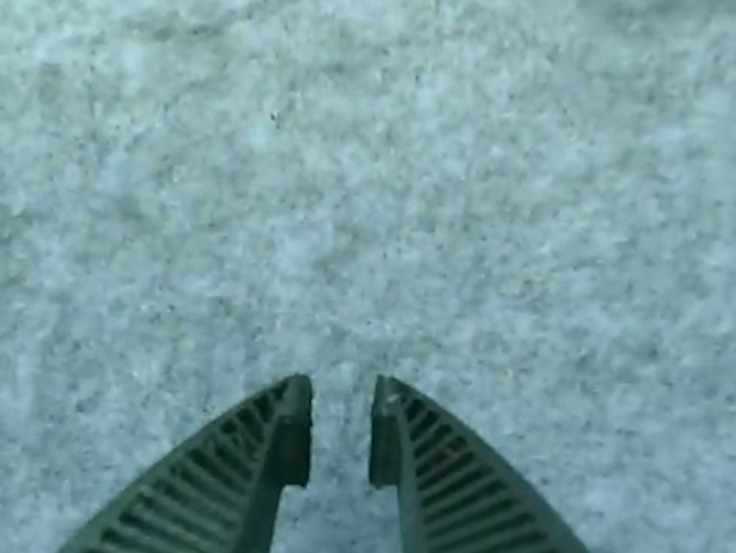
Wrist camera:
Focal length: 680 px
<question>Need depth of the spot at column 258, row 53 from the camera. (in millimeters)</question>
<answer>156 millimeters</answer>
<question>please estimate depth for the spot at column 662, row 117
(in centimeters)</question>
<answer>13.7 centimeters</answer>
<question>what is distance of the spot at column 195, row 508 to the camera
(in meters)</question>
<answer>0.094 meters</answer>
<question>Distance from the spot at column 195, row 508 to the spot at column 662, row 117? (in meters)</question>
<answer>0.112 meters</answer>
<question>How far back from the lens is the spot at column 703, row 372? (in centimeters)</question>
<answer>12.8 centimeters</answer>
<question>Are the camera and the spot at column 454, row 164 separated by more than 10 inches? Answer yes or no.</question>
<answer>no</answer>
